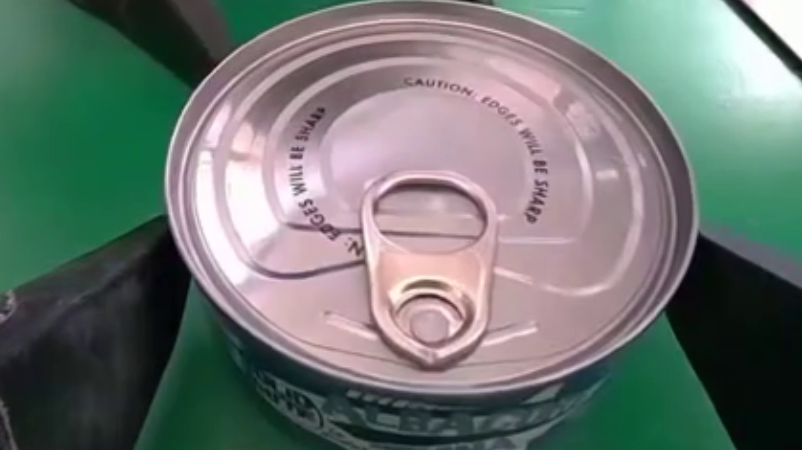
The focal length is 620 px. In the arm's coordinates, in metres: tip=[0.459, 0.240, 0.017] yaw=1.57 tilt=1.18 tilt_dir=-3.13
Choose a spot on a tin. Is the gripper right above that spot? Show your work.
Tin: at (425, 230)
Going straight down, the gripper lands at: (439, 251)
Offset right in the image ≈ -0.003 m
Offset up in the image ≈ -0.008 m (as if seen from straight overhead; perspective puts the point's pixel above the landing spot)
Image right, in the arm's axes = (cos(yaw), sin(yaw)) = (cos(1.57), sin(1.57)) = (0.001, 1.000)
Image up, in the arm's axes = (-sin(yaw), cos(yaw)) = (-1.000, 0.001)
Move = offset right × image right + offset up × image up = -0.003 × (0.001, 1.000) + (-0.008) × (-1.000, 0.001) = (0.008, -0.003) m
Goal = tip + move = (0.459, 0.240) + (0.008, -0.003) = (0.467, 0.237) m
Distance to move = √(0.008² + (-0.003)²) = 0.009 m
Lined up (within 0.02 m)? 0.009 < 0.02, so yes
